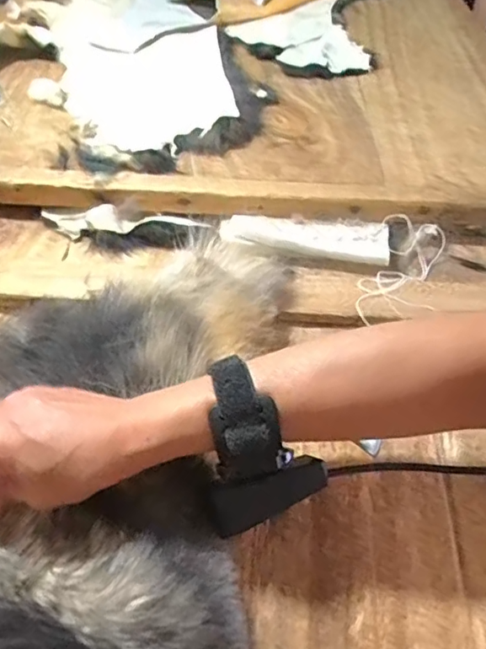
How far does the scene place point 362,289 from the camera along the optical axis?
1.459 ft

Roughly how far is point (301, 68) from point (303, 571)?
55.4cm

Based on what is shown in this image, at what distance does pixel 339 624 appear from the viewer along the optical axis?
0.30 metres

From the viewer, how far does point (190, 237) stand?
17.88 inches

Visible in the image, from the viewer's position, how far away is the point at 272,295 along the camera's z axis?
40.7 centimetres

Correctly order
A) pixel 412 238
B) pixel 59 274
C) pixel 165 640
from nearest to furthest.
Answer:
pixel 165 640, pixel 59 274, pixel 412 238

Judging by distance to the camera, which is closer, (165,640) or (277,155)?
(165,640)

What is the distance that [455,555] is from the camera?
32.7 cm

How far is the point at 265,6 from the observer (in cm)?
74.7

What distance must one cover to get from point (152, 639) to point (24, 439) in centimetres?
11.7

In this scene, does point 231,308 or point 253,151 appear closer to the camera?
point 231,308

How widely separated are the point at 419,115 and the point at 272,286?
0.31 metres

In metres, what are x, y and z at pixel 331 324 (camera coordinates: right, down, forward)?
(0.072, 0.000, 0.436)

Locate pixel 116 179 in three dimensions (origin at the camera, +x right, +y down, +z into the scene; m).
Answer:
(-0.117, -0.135, 0.487)

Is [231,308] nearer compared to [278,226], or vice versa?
[231,308]

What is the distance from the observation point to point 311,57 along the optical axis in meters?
0.65

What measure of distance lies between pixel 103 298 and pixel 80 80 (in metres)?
0.34

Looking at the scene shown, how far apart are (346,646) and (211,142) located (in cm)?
42.4

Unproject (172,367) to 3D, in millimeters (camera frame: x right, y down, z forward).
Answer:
(-47, 28, 349)

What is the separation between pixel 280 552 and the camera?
0.32 metres

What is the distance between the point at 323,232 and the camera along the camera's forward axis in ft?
1.56

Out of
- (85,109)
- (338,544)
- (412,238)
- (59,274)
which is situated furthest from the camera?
(85,109)

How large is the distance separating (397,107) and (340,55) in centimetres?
12.4
